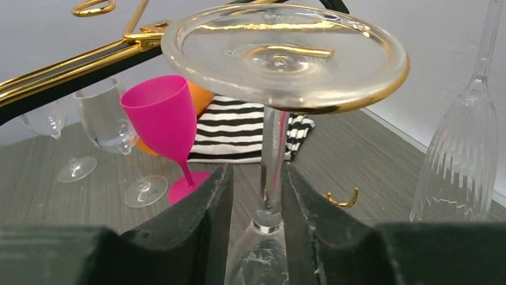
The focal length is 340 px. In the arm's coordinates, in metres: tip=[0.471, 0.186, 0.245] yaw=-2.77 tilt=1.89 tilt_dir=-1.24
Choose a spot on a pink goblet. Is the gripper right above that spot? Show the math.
Pink goblet: at (159, 108)
Going straight down, the gripper lands: below the image
Offset right in the image ≈ -0.124 m
Offset up in the image ≈ 0.222 m
Image right, in the arm's axes = (cos(yaw), sin(yaw)) = (cos(-2.77), sin(-2.77)) = (-0.932, -0.363)
Image up, in the arm's axes = (-sin(yaw), cos(yaw)) = (0.363, -0.932)
Move = offset right · image right + offset up · image up = -0.124 · (-0.932, -0.363) + 0.222 · (0.363, -0.932) = (0.196, -0.162) m
New position = tip + move = (0.471, 0.186) + (0.196, -0.162) = (0.667, 0.024) m
Distance to move = √(0.196² + (-0.162)²) = 0.254 m
Lined up (within 0.02 m)? 0.254 ≥ 0.02, so no
